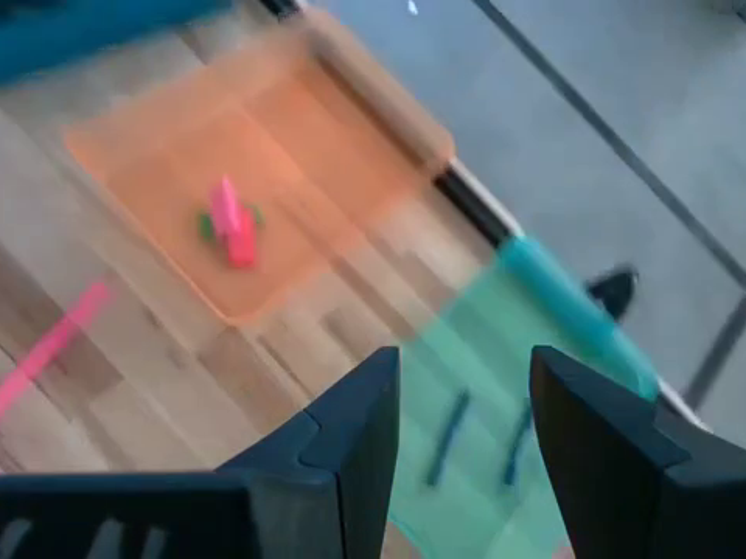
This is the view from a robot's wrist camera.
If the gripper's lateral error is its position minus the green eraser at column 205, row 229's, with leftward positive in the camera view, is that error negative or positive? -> negative
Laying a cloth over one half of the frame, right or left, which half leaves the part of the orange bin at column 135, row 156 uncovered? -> right
